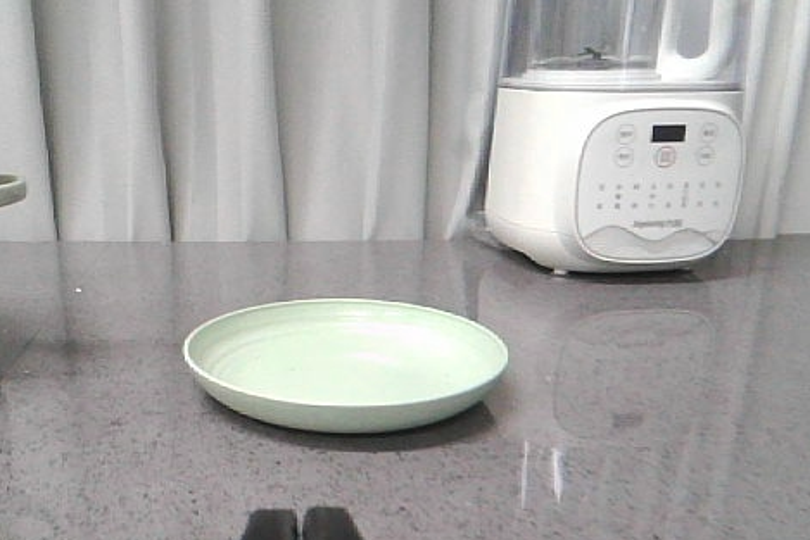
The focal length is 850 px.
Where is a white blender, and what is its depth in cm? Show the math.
Pixel: (615, 176)
Opposite edges: (494, 115), (739, 124)
Apparent span = sqrt((739 - 494)^2 + (124 - 115)^2) = 245 px
Real span: about 21.4 cm
Distance from the camera = focal length * real span / apparent span = 850 * 21.4 / 245 = 74.2 cm
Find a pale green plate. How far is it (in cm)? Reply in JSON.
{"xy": [342, 366], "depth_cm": 54.9}
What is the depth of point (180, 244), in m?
0.934
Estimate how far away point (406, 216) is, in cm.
95.0
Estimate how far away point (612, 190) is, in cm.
73.4
